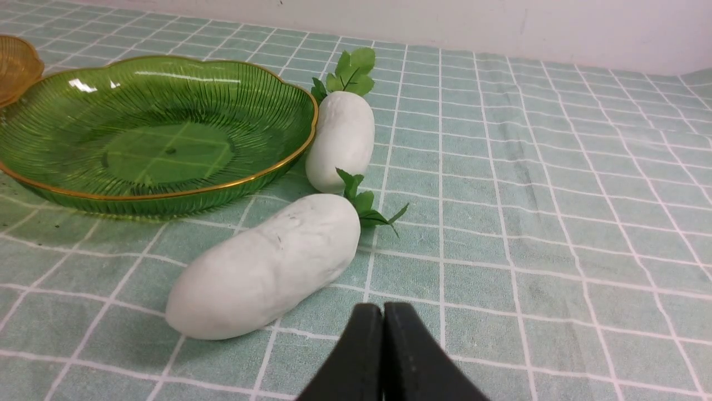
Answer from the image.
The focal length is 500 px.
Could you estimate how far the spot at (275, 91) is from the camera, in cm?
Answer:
It's 48.5cm away.
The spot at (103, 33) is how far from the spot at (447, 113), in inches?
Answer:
It's about 17.5in.
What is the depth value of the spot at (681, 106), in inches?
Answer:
The depth is 24.3in.
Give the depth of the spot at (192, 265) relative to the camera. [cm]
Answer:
Close to 26.1cm.
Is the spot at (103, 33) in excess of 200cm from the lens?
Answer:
no
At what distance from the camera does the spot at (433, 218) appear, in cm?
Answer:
38.9cm.
